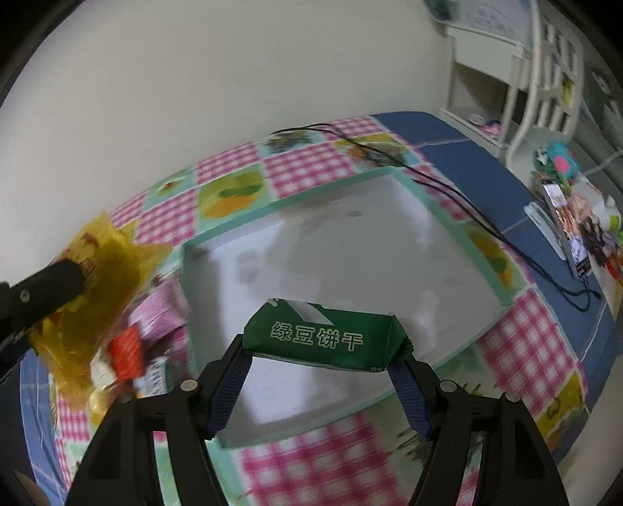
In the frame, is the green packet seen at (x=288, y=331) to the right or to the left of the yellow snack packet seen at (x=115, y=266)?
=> Right.
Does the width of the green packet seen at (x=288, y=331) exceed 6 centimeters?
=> No.
